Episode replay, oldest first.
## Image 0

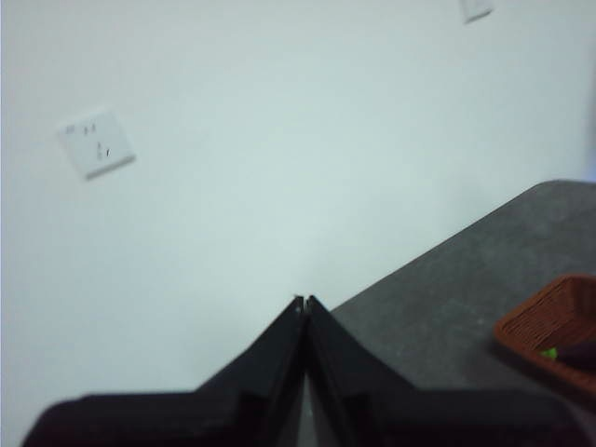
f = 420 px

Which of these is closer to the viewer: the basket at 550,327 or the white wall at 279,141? The basket, by the look of it.
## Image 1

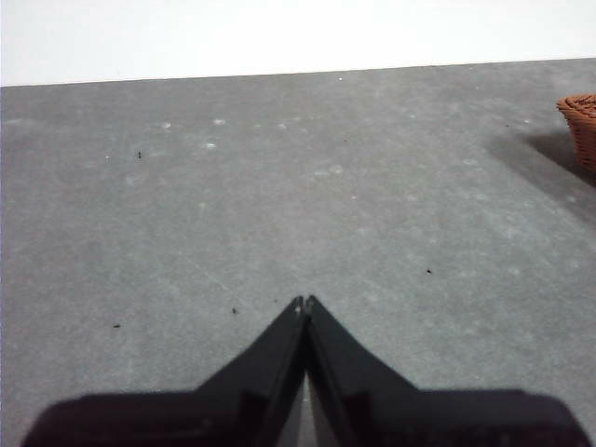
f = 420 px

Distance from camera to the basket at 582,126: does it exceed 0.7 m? no
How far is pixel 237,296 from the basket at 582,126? The distance is about 0.384 m.
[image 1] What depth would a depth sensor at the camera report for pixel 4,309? Somewhere near 0.278 m.
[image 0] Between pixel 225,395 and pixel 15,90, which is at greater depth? Pixel 15,90 is further.
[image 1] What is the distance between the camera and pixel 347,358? 0.090 m or so.
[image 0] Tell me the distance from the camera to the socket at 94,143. Around 0.702 m.
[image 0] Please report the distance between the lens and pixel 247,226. About 0.837 m.
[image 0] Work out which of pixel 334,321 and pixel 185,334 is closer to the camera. That's pixel 334,321.
